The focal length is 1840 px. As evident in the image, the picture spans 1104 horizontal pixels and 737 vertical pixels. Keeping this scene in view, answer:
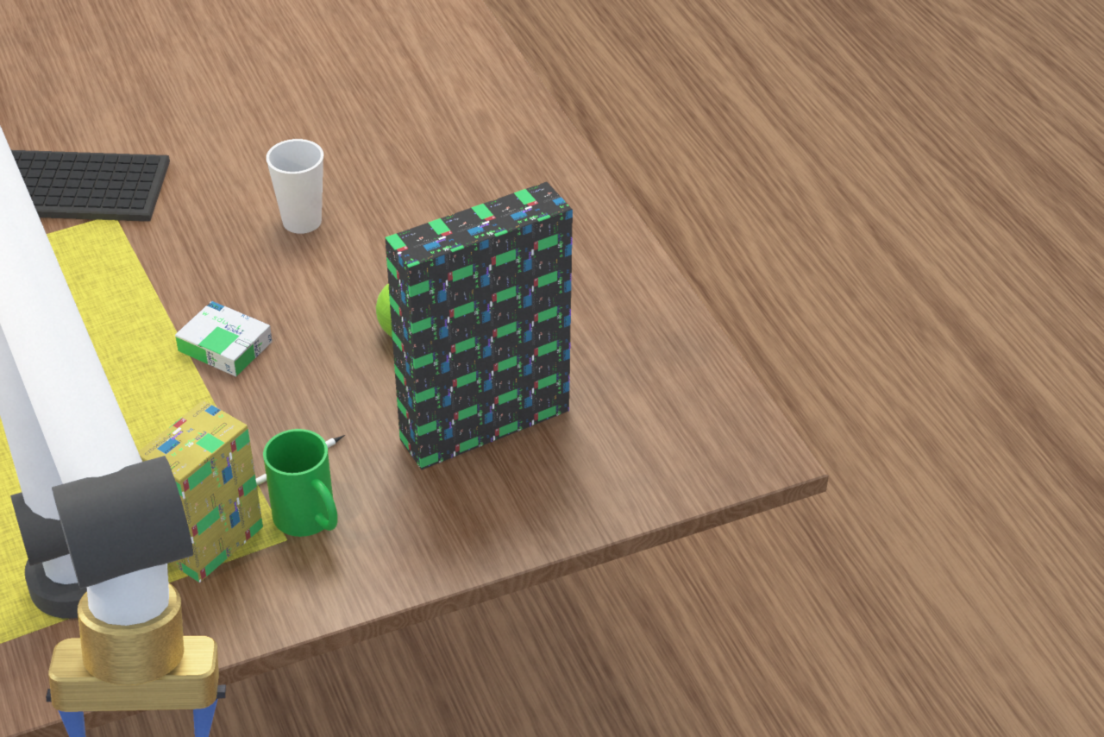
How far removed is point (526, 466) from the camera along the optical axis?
2094 millimetres

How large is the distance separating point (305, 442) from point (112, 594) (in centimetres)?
70.2

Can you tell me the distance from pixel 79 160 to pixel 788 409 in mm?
1351

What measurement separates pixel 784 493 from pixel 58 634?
806mm

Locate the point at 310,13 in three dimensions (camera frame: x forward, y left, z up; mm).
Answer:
(2776, 366, 536)

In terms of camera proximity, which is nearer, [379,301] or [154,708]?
[154,708]

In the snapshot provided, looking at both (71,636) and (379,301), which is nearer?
(71,636)

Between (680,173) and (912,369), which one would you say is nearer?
(912,369)

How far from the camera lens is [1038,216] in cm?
364.4

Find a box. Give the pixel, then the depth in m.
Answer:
(481, 322), 1.987 m

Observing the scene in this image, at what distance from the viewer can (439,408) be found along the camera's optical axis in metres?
2.039

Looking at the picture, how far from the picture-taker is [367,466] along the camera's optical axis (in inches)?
82.39

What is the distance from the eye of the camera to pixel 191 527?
1909 millimetres

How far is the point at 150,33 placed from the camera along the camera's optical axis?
2.734 m

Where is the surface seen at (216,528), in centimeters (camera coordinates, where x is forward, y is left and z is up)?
(194.9, 35.6, -17.0)

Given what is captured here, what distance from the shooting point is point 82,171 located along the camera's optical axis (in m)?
2.461

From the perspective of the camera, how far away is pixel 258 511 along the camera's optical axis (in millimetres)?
2002

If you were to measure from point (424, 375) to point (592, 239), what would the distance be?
0.473 metres
